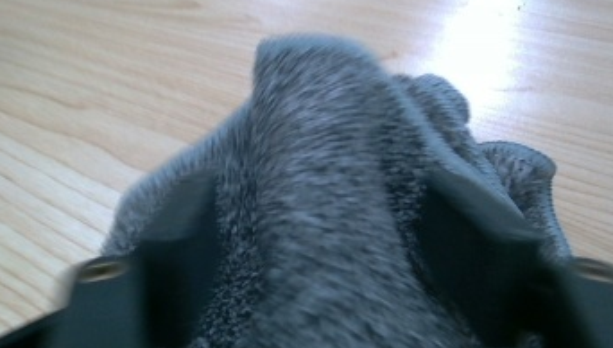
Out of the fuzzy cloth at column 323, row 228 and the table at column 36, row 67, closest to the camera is the fuzzy cloth.
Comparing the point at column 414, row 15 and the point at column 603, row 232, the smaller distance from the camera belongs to the point at column 603, row 232.
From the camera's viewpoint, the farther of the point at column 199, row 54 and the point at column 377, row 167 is the point at column 199, row 54.
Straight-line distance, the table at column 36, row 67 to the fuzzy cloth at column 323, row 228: 7.1 in.
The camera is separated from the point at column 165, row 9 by 8.8 in.
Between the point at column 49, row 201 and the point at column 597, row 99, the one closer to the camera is the point at column 49, row 201.
